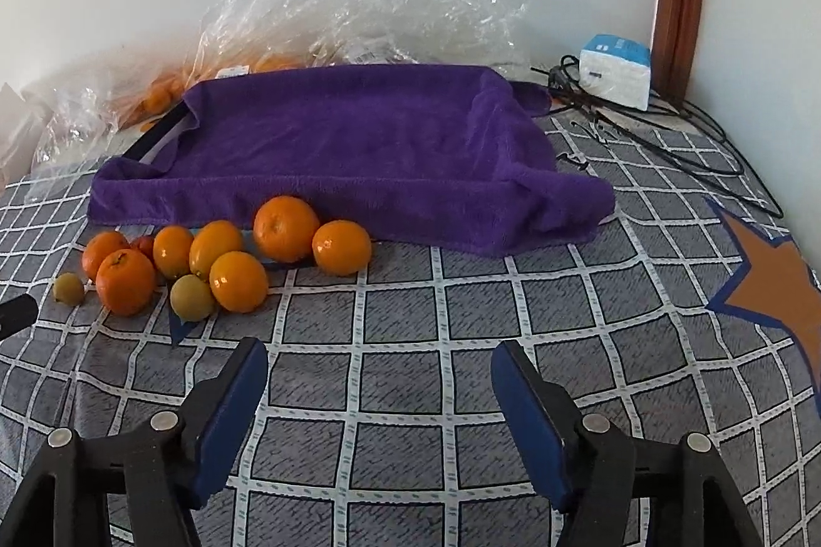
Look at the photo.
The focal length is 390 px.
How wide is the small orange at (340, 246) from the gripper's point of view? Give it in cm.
3.3 centimeters wide.

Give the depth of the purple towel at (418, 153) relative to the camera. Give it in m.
I'd estimate 0.295 meters.

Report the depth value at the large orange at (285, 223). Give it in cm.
Its depth is about 21.4 centimeters.

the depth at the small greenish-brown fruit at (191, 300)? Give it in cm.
Estimated at 19.2 centimeters.

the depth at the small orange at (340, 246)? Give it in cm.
Somewhere near 20.9 centimeters.

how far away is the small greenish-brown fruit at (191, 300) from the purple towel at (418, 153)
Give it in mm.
It comes to 197 millimeters.

